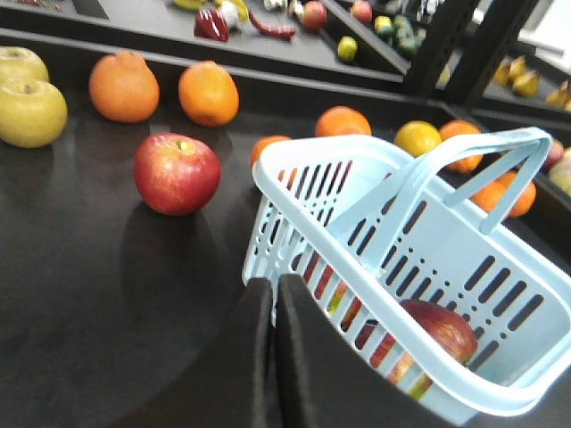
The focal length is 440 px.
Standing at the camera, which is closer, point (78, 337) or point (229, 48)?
point (78, 337)

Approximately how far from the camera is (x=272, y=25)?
49.71 inches

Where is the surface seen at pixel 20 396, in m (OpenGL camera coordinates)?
(-0.176, -0.134, -0.305)

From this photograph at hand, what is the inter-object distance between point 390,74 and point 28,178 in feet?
2.929

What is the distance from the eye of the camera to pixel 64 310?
36.8 centimetres

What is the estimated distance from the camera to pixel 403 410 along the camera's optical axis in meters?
0.062

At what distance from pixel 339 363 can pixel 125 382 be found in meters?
0.309

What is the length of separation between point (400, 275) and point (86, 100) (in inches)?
19.73

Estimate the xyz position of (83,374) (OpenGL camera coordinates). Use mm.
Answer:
(-145, -129, -332)

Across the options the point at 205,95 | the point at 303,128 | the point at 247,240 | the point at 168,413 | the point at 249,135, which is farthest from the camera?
the point at 303,128

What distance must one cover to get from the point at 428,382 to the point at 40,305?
11.93 inches

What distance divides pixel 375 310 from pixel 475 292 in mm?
189

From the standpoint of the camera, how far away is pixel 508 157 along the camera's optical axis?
0.384 m

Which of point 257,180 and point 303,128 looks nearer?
point 257,180

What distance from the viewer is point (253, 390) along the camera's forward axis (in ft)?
0.220

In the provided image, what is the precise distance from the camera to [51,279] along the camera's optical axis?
38.8 centimetres

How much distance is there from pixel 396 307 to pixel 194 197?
10.53 inches

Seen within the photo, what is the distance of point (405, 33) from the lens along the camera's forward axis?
1.530 metres

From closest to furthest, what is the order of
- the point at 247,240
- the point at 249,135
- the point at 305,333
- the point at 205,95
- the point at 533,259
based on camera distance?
the point at 305,333 → the point at 533,259 → the point at 247,240 → the point at 205,95 → the point at 249,135

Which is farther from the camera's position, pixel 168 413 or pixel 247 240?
pixel 247 240

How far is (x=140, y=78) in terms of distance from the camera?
23.68 inches

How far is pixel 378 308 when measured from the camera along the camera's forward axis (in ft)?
0.924

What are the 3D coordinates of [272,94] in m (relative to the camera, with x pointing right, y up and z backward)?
(-0.010, 0.188, -0.790)
